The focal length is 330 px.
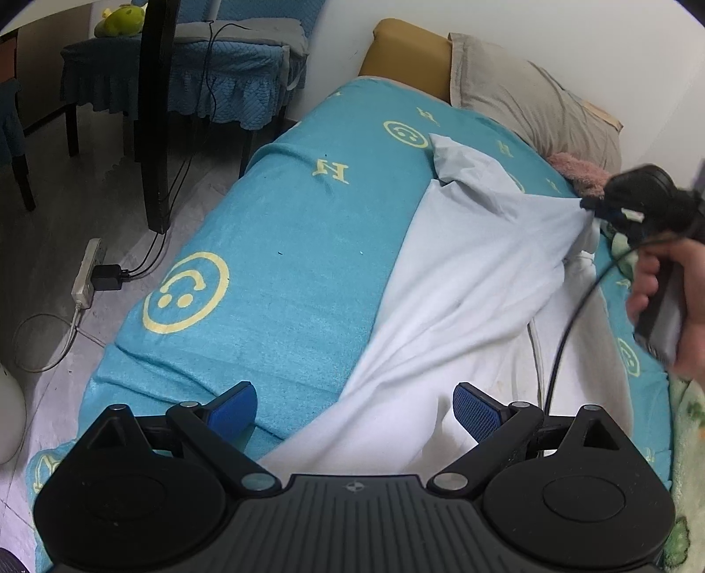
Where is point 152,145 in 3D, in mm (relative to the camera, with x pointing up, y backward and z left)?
(331, -508, 415)

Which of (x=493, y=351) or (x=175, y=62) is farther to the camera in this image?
(x=175, y=62)

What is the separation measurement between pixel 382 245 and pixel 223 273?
0.440 feet

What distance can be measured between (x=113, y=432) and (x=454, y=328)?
22.3cm

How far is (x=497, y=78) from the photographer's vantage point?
0.668m

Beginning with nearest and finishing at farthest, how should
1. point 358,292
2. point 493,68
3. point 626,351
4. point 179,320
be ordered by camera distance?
1. point 179,320
2. point 358,292
3. point 626,351
4. point 493,68

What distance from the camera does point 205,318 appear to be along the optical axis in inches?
7.64

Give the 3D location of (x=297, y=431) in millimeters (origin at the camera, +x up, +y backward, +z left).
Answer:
(-65, -162, 31)

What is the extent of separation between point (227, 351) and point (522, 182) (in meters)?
0.600

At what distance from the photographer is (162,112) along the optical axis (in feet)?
1.529

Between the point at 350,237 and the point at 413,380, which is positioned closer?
the point at 413,380

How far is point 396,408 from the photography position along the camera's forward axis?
0.184 m

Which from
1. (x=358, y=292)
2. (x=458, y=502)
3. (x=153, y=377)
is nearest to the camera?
(x=458, y=502)

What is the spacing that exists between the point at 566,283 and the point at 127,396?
0.448m

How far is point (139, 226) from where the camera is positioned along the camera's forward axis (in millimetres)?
671

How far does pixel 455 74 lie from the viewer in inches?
27.92

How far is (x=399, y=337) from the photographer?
0.720 ft

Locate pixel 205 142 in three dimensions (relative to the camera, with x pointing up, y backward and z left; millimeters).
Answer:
(573, -936, 525)

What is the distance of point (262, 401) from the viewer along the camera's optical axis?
0.163 meters

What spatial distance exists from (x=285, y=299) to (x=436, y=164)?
0.306m

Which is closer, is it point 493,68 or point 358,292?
point 358,292

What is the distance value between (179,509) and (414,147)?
0.501 m

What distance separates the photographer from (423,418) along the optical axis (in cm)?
18.6
